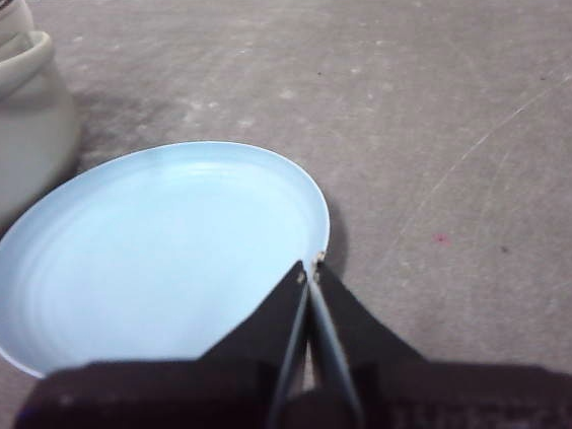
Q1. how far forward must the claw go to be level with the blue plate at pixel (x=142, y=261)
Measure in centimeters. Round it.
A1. Approx. 14 cm

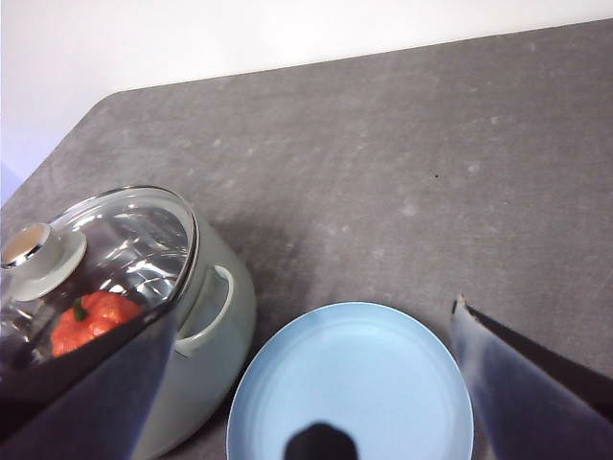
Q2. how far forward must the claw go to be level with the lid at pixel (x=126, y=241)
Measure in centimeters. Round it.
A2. Approx. 31 cm

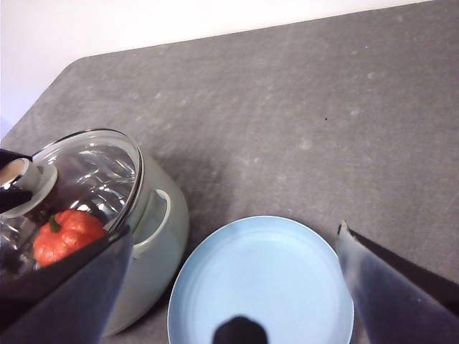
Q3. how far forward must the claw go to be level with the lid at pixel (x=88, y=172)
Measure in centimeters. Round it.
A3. Approx. 31 cm

